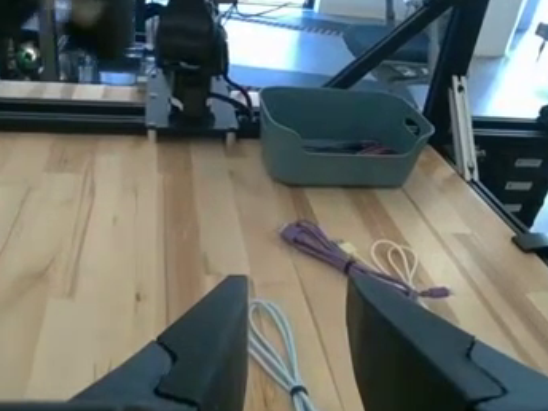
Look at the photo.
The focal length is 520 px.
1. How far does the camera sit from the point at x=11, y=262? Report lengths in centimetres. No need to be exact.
About 46 centimetres.
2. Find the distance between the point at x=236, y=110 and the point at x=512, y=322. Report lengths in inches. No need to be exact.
About 18 inches.
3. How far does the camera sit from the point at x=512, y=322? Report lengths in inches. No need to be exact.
About 19 inches.
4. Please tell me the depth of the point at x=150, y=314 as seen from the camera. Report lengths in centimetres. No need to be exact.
About 42 centimetres.
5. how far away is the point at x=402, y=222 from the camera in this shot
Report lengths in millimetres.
About 598 millimetres.
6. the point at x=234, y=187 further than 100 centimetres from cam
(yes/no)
No.
